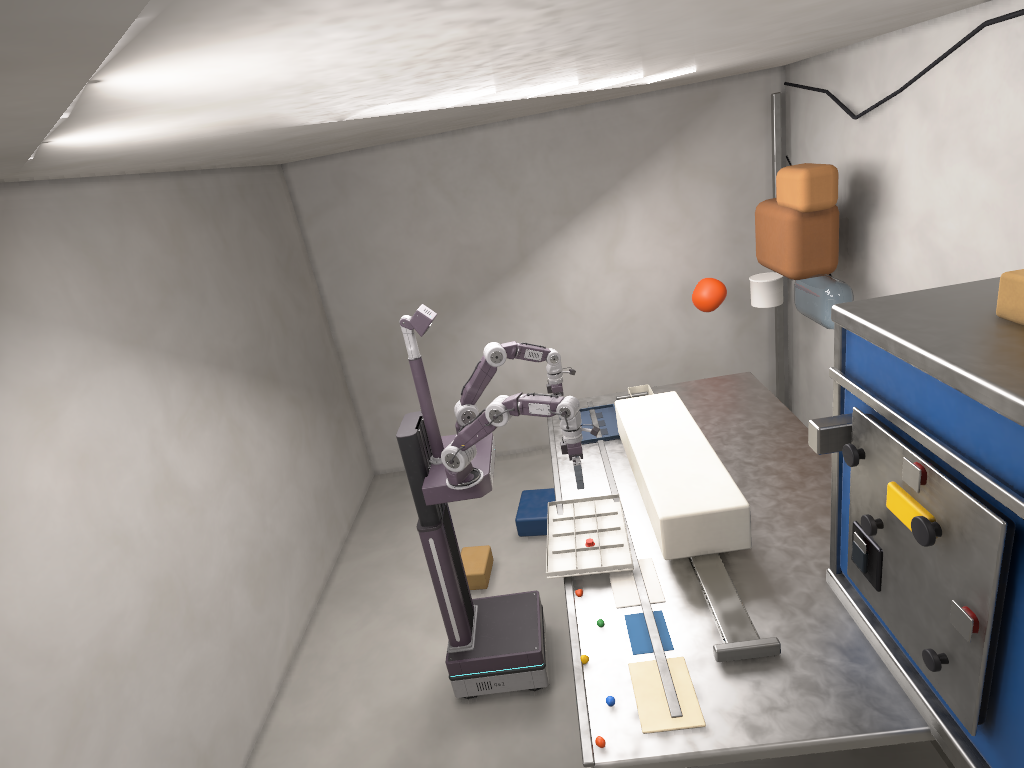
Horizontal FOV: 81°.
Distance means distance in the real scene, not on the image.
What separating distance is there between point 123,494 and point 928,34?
11.999 feet

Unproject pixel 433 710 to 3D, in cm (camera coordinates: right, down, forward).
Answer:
(-35.5, 147.8, 269.8)

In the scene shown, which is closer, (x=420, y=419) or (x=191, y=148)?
(x=191, y=148)

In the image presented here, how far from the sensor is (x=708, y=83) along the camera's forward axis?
383.3 centimetres

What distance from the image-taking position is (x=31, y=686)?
5.560 ft

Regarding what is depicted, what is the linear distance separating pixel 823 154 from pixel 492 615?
3.179 m

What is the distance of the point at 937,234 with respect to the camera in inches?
103.19

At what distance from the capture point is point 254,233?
3.500m

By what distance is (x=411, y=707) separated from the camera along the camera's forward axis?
107.65 inches

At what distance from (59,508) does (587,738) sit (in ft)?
5.696

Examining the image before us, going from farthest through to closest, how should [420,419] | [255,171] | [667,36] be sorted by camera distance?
[255,171] > [420,419] > [667,36]

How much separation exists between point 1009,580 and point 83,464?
8.259ft

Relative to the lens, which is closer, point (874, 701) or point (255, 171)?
point (874, 701)

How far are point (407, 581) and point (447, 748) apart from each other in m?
1.177

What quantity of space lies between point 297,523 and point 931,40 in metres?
3.846

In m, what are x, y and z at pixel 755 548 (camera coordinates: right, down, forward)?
(0.843, 0.569, 2.063)

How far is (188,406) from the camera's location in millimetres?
2616

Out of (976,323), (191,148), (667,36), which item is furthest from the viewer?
(191,148)

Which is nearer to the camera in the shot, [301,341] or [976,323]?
[976,323]

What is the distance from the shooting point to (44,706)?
1724 millimetres

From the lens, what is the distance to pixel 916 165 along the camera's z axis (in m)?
2.686

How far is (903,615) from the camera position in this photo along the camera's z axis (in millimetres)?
1393

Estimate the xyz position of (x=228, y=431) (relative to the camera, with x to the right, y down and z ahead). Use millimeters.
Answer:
(-1377, 231, 2895)
